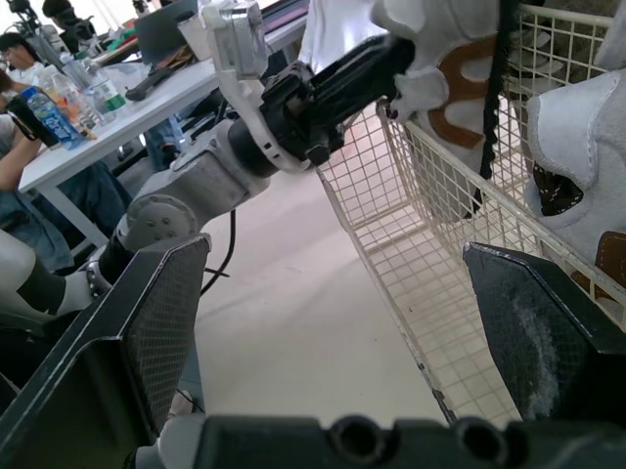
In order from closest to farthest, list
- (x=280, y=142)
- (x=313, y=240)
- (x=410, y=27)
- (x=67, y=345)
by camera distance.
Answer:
(x=67, y=345), (x=410, y=27), (x=280, y=142), (x=313, y=240)

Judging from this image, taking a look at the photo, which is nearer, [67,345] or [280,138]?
[67,345]

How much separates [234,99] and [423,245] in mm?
211

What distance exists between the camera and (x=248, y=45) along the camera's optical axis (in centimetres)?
20.6

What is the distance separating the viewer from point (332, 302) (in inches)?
13.53

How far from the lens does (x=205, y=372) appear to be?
345mm

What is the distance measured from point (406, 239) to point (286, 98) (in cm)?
18.9

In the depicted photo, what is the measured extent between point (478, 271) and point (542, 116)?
0.060 meters

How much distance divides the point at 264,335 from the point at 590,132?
29.8cm

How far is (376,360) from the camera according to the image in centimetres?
28.8

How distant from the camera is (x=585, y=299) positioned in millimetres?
67

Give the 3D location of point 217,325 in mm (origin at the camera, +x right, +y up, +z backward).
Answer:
(-95, -94, -381)

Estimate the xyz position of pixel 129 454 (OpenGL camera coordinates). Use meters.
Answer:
(-0.032, -0.039, -0.065)

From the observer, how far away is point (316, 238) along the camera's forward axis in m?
0.412

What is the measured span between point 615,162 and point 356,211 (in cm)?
31.4

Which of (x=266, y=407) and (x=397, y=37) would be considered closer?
(x=397, y=37)

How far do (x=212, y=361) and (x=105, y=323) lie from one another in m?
0.315

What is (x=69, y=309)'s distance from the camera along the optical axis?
1.043 ft

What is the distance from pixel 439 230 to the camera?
13.58 inches

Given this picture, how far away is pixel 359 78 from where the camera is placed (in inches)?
8.41

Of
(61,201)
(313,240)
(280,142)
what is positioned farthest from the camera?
(61,201)

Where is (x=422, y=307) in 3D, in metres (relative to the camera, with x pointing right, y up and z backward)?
(0.087, -0.060, -0.303)

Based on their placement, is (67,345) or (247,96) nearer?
(67,345)
